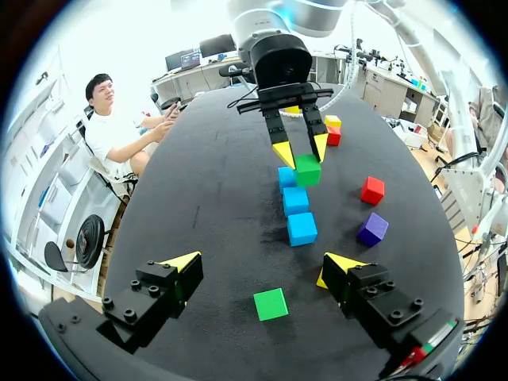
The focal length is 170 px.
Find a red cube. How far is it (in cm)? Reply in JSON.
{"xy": [373, 190], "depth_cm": 21.1}
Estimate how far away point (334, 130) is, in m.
0.303
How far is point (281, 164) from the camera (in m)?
0.298
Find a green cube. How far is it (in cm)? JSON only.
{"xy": [271, 302], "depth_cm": 14.5}
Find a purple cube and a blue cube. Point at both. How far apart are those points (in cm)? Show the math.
Purple cube: at (373, 230), depth ≈ 17.5 cm
Blue cube: at (302, 230), depth ≈ 18.9 cm
Difference in the image plane ≈ 9.4 cm
Depth difference = 18.9 - 17.5 = 1.4 cm
Total distance = sqrt(difference in the image plane^2 + depth difference^2) = sqrt(9.4^2 + 1.4^2) = 9.5 cm
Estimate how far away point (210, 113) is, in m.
0.464
